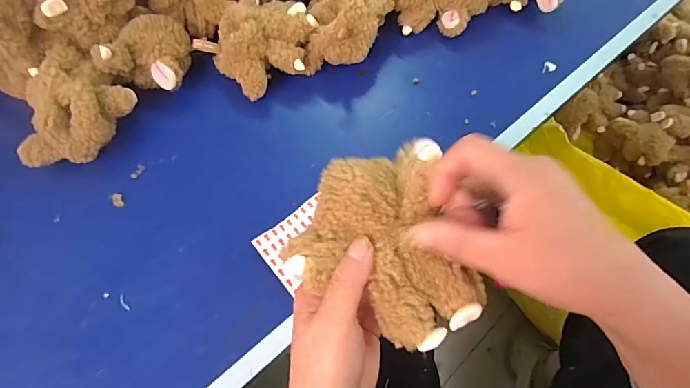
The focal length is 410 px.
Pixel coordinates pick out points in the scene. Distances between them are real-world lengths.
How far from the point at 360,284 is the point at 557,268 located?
0.111m

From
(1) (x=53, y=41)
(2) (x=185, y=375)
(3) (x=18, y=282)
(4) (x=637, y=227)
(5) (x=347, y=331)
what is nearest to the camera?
(5) (x=347, y=331)

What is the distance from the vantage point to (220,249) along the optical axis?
392 mm

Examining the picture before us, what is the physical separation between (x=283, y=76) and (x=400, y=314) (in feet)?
1.078

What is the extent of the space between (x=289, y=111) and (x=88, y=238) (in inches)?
9.69

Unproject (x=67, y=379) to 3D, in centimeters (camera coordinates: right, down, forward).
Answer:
(-23.8, 15.9, 34.9)

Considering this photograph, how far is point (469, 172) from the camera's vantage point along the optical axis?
236 mm

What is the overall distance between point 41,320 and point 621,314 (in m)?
0.460

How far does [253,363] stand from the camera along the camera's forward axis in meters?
0.354

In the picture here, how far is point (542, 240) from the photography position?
22.1 cm

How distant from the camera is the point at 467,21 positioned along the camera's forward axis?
0.486 metres

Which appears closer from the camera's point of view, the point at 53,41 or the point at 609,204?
the point at 53,41

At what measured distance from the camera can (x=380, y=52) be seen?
0.502m

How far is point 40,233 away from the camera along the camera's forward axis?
41.1 centimetres

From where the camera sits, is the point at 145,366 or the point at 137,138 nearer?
the point at 145,366

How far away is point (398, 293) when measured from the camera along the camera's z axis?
9.94 inches

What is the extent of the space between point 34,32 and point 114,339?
12.97 inches

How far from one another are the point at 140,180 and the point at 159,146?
0.044 meters

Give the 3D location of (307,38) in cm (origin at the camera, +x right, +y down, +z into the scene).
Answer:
(-4.2, -17.4, 45.5)

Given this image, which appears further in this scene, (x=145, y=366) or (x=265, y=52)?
(x=265, y=52)

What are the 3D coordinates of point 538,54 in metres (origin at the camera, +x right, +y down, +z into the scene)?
(0.230, -0.167, 0.487)

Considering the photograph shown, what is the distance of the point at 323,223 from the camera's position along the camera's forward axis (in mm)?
275

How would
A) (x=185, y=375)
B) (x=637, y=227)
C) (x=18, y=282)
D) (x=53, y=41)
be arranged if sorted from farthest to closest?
1. (x=637, y=227)
2. (x=53, y=41)
3. (x=18, y=282)
4. (x=185, y=375)
